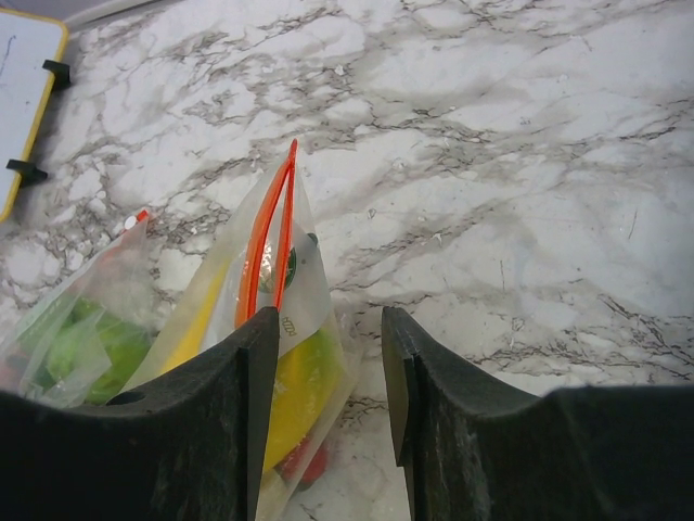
Which of the two, the point at (x=123, y=63) or the point at (x=155, y=181), is further from the camera?
point at (x=123, y=63)
What distance is the point at (x=90, y=81) from the camera at in centimetres? A rough figure will do. Just the number.
57
The point at (x=478, y=101) and the point at (x=227, y=151): which of them is farther from the lens?
point at (x=227, y=151)
Is the point at (x=120, y=456) nearer to the camera than the point at (x=207, y=106), or the other way round?
point at (x=120, y=456)
